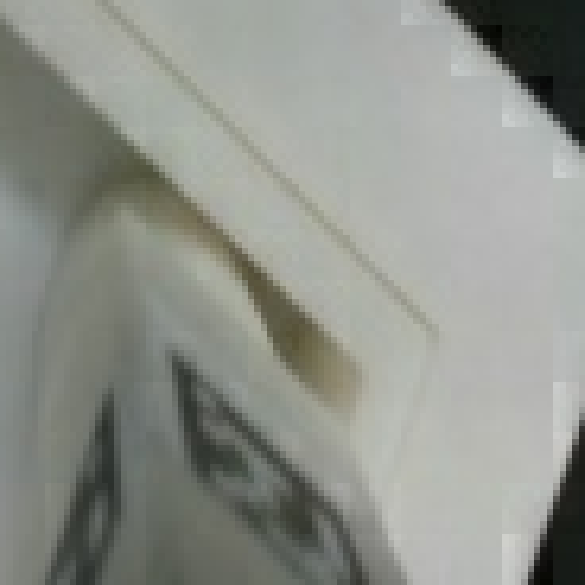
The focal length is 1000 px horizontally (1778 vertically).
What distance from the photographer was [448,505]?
137mm

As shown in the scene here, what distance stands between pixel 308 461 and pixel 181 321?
0.016m

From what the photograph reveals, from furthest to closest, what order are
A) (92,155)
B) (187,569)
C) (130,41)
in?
(92,155)
(130,41)
(187,569)

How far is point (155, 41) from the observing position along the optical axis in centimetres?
12.0

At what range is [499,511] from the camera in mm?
139

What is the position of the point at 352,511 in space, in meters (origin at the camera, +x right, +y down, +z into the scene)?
(0.006, 0.013, 0.106)

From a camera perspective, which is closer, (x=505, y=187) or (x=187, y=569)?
(x=187, y=569)

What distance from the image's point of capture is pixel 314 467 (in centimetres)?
10.6

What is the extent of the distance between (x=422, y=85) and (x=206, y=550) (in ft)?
0.213

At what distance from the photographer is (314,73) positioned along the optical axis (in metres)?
0.125

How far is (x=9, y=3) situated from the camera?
116 mm

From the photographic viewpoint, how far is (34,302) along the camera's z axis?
147 mm

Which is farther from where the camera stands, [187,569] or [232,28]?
[232,28]

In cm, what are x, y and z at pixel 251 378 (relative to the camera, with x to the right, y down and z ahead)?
(-0.4, 0.5, 10.9)

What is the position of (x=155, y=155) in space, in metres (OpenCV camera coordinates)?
(-0.017, -0.009, 0.122)

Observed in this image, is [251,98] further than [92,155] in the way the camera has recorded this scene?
No

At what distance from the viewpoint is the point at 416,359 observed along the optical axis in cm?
13.3

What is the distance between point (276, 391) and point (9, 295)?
0.052 meters

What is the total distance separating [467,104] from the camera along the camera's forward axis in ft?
0.427

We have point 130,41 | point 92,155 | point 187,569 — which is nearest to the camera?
point 187,569

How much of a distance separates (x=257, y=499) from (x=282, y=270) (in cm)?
4.1
